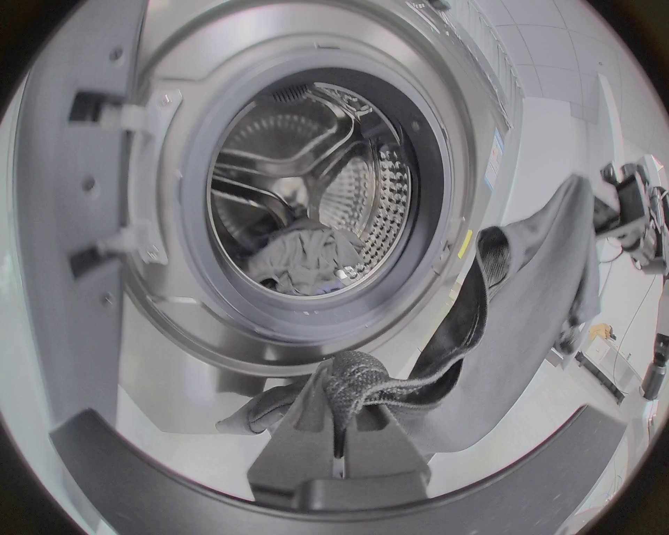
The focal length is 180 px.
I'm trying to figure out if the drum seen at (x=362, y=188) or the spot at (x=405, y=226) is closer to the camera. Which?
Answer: The spot at (x=405, y=226) is nearer.
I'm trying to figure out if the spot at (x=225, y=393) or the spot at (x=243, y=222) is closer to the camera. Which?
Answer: The spot at (x=225, y=393) is nearer.
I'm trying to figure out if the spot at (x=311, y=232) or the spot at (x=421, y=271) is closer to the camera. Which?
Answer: The spot at (x=421, y=271) is nearer.
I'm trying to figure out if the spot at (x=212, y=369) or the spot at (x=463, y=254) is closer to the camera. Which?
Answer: The spot at (x=212, y=369) is nearer.
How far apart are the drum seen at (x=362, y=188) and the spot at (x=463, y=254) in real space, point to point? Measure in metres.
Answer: Just about 0.32 metres.
